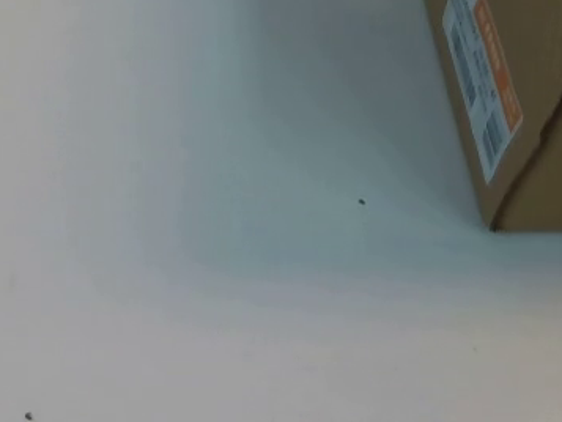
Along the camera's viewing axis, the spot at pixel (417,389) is 15.5 inches out.
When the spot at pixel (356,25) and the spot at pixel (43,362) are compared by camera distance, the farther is the spot at pixel (356,25).
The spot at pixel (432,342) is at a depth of 16.0 inches.
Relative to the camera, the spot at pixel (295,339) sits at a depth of 15.7 inches.
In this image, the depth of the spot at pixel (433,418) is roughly 15.2 inches.
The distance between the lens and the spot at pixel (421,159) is 18.1 inches.
